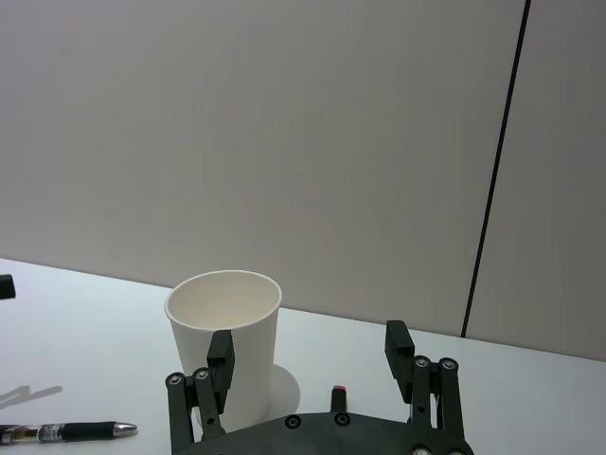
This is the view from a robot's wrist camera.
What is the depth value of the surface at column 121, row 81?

Around 43.5 cm

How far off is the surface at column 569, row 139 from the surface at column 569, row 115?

Around 2.1 cm

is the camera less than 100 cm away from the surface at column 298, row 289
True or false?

True

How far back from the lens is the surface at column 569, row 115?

Around 32.1 cm

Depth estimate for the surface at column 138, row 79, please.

Around 42.8 cm

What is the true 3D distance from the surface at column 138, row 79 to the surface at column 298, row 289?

Around 31.1 cm

